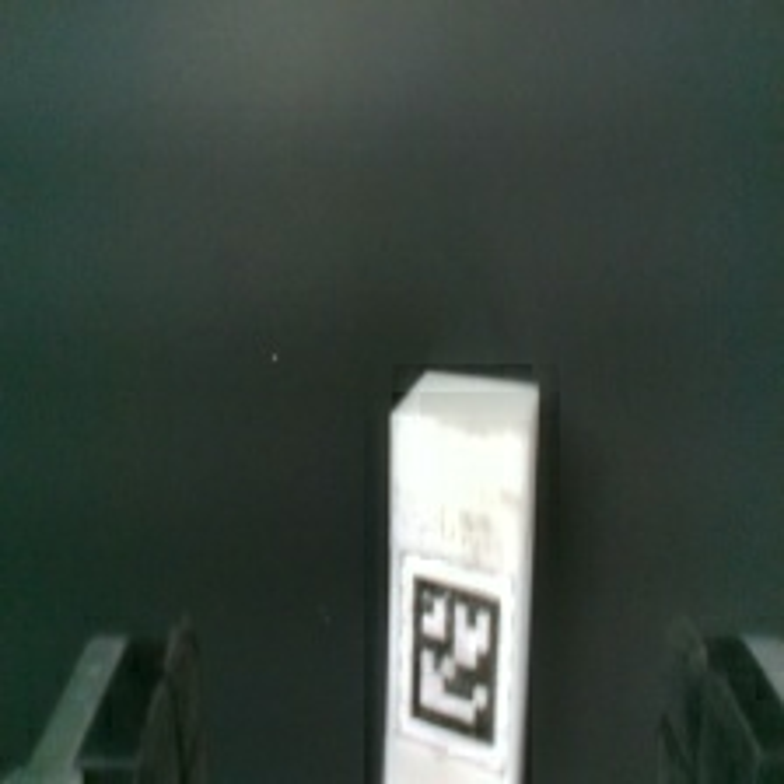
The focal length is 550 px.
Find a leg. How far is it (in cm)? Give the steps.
Location: (463, 561)
Edge pixels: (390, 577), (530, 580)
Apparent span = √((530 - 390)² + (580 - 577)²) = 140 px
Real span ≈ 3.1 cm
Distance = focal length × real span / apparent span = 550 × 3.1 / 140 = 12.2 cm
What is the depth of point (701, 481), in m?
0.132
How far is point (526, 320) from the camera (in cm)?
14.0
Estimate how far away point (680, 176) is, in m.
0.126
